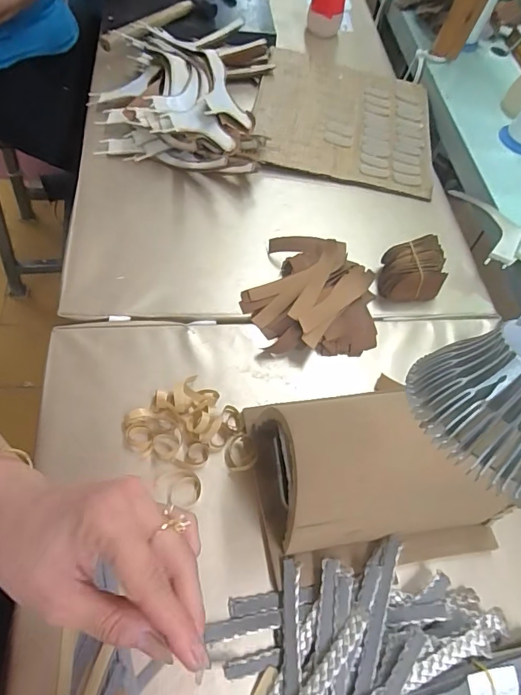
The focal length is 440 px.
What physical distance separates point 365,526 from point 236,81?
0.659 m

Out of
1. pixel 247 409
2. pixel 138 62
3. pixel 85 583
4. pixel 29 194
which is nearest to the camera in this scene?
pixel 85 583

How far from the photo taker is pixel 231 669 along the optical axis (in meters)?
0.328

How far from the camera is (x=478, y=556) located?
0.401m

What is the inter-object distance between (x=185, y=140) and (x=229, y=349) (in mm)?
297

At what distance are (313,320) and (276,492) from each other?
0.594 feet

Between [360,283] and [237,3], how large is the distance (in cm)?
59.7

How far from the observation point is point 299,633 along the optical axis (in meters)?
0.339

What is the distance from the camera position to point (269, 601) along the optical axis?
35.4 centimetres

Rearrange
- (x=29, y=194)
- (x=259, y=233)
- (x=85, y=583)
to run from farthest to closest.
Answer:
(x=29, y=194) > (x=259, y=233) > (x=85, y=583)

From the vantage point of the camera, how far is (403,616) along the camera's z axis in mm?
355

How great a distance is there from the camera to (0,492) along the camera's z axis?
23.0cm

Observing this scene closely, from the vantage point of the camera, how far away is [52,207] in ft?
4.190

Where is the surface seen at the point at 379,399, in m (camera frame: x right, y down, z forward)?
(0.102, 0.045, 0.380)

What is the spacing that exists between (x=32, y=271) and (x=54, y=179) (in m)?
0.270

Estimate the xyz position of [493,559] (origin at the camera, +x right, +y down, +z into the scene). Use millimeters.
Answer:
(209, 190, 401)

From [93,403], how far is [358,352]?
0.928 ft

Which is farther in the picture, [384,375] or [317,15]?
[317,15]

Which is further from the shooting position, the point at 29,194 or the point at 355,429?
the point at 29,194

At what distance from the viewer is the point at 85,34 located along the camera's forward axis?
95.9cm

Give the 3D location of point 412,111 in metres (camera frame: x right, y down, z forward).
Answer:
(0.244, -0.380, 0.715)

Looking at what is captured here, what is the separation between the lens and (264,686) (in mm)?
326

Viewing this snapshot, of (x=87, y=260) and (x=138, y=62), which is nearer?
(x=87, y=260)
